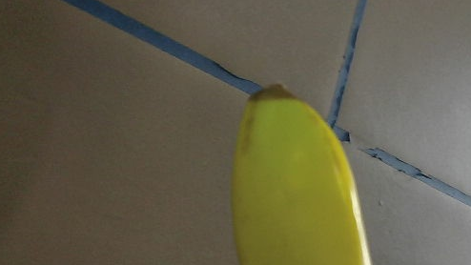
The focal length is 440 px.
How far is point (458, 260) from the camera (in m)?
0.470
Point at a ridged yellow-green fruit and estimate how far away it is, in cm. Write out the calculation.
Position in the image: (297, 225)
Edge pixels: (235, 235), (360, 211)
Size in pixels = √((360 − 235)² + (235 − 211)²) = 127 px
Actual size ≈ 3.3 cm
Depth = focal length × actual size ÷ size in pixels = 440 × 3.3 ÷ 127 = 11.4 cm
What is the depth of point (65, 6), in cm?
25.6
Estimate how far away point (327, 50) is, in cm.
36.9
